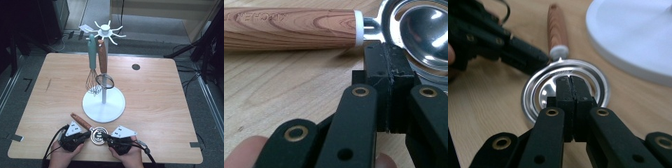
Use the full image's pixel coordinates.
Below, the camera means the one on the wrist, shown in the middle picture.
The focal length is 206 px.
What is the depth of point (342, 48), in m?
0.108
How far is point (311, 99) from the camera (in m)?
0.100
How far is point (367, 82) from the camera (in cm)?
7.4
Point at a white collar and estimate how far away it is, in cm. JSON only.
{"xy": [359, 29], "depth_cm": 10.2}
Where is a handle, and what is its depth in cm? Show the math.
Location: (254, 28)
Endpoints: (258, 8), (258, 49)
Apparent size = 49 - 8 = 41 px
Actual size ≈ 2.0 cm
Distance = focal length · actual size / apparent size = 206 · 2.0 / 41 = 10.0 cm
